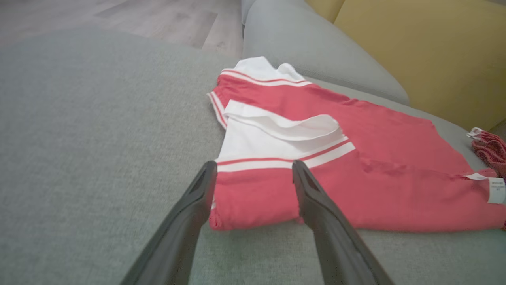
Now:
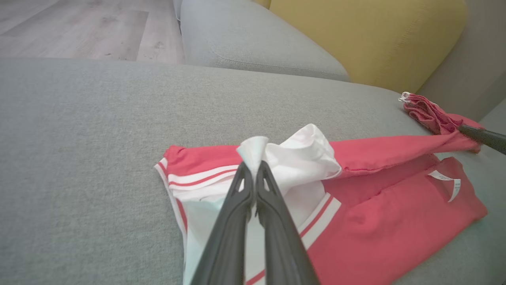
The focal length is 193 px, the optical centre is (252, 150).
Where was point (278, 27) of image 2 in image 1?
[341, 41]
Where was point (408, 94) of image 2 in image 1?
[480, 131]
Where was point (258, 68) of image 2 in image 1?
[314, 77]
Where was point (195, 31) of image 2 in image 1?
[259, 35]
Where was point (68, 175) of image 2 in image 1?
[138, 131]
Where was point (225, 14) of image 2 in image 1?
[290, 22]
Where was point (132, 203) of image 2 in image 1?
[186, 168]
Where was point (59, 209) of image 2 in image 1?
[125, 157]
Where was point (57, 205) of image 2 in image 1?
[123, 154]
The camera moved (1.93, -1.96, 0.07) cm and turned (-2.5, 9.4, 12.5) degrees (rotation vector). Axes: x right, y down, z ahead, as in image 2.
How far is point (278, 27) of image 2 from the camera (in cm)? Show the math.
Same point in image 1: (341, 41)
Lens distortion: small
Corrected for the turn = (341, 41) rotated by (2.5, -9.4, -12.5) degrees = (282, 22)
Shift in y = 22 - 27 = -5 px, too small to triangulate
Depth by eye ≈ 82.4 cm
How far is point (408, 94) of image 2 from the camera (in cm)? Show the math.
Same point in image 1: (480, 131)
Lens distortion: too large to triangulate
Depth by eye ≈ 42.9 cm
